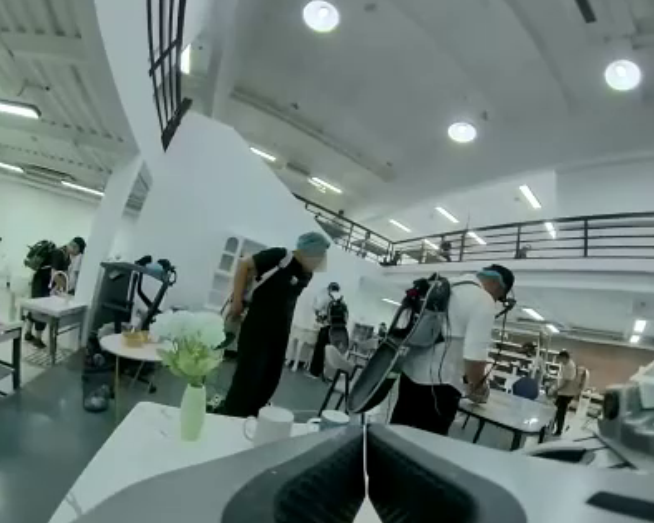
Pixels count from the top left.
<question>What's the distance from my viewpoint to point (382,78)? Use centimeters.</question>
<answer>approx. 414 cm</answer>
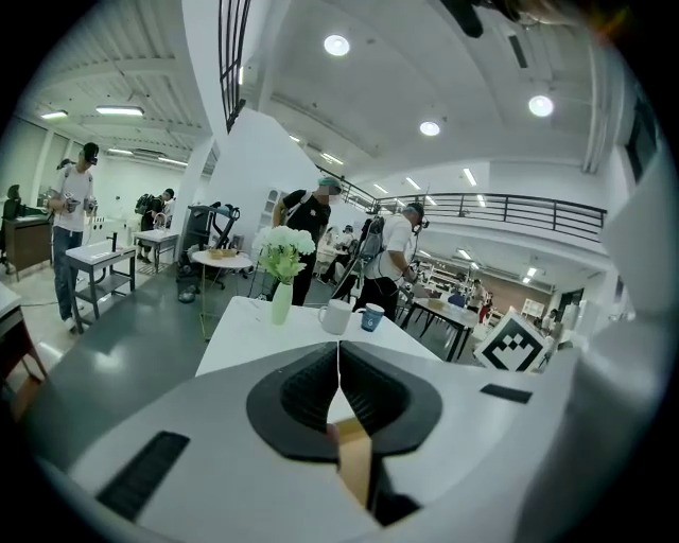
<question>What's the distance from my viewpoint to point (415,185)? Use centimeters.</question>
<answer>approx. 528 cm</answer>
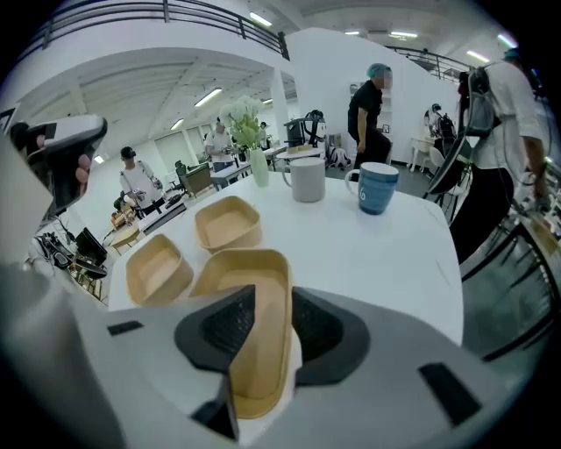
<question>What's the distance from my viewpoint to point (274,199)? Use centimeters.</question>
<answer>approx. 36 cm</answer>
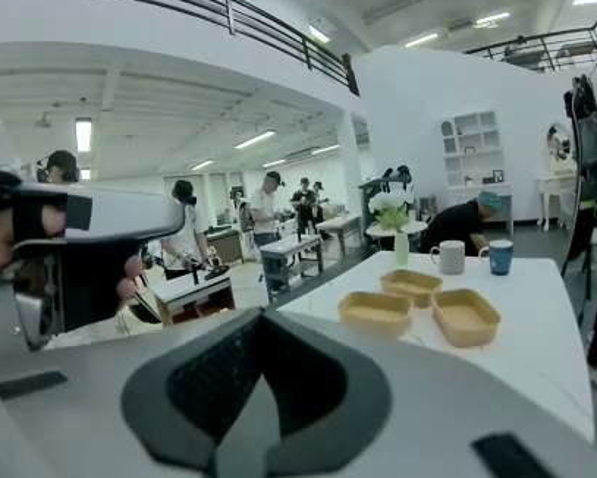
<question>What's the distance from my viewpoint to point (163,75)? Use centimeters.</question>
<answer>approx. 170 cm</answer>
